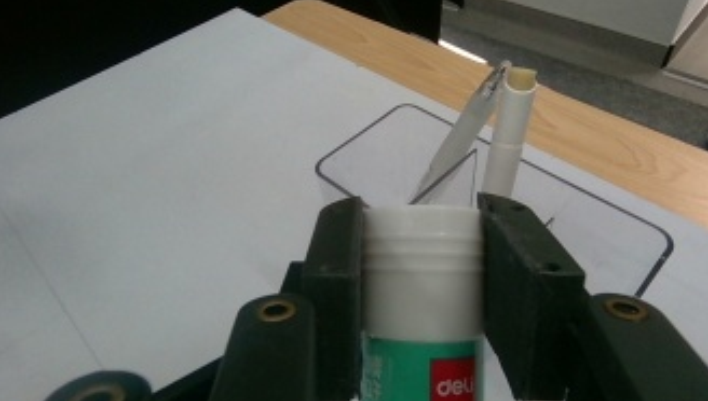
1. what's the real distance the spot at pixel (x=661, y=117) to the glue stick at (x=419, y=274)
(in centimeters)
151.6
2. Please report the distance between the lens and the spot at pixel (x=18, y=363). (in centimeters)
26.8
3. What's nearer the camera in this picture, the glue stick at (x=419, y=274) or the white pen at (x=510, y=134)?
glue stick
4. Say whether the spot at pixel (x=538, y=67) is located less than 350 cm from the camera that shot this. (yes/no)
yes
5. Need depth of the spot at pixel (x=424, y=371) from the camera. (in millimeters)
86
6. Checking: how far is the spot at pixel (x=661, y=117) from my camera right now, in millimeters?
1301
